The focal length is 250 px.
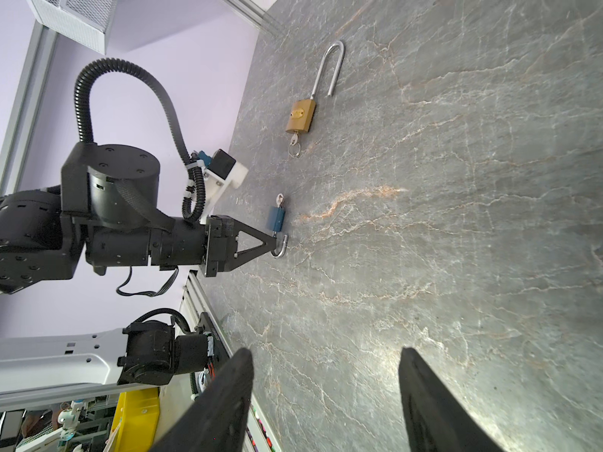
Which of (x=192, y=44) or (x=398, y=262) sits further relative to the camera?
(x=192, y=44)

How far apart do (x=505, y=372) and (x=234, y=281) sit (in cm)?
44.7

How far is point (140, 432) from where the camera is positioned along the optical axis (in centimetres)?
72.8

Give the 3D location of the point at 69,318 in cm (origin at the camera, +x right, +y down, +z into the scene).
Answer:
(-55.0, 20.6, 67.4)

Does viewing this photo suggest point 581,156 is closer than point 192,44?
Yes

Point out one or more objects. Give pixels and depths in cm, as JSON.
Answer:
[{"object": "blue padlock", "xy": [276, 219], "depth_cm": 39.7}, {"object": "long open shackle", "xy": [331, 66], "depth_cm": 36.6}]

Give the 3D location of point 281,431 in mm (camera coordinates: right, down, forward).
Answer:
(-22, 229, 314)

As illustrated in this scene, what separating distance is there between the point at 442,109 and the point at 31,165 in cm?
78.0

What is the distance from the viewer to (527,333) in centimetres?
14.0

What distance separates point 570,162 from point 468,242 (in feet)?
0.236

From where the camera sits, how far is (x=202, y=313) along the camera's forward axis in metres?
0.604

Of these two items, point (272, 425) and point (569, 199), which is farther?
point (272, 425)

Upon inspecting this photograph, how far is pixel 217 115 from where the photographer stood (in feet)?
2.398

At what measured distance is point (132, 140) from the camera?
2.149ft

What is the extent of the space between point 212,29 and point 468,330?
848 millimetres

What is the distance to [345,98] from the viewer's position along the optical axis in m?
0.325

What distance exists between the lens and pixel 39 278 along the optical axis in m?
0.265

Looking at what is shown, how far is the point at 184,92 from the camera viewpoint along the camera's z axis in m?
0.688
